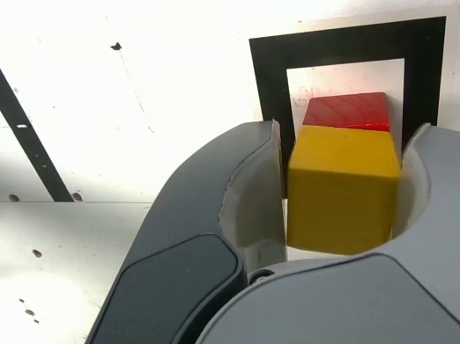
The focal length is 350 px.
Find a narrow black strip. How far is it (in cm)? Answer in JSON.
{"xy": [26, 138], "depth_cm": 25.1}
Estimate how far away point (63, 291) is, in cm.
35.1
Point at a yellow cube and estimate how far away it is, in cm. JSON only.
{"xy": [344, 201], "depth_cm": 12.1}
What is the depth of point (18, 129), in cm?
24.8
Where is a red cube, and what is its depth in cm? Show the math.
Location: (347, 110)
Edges: (306, 112), (389, 112)
Size in the image = 389 - 306 = 83 px
True size ≈ 4.1 cm
Distance from the camera = focal length * true size / size in the image = 350 * 4.1 / 83 = 17.3 cm
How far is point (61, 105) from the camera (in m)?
0.230
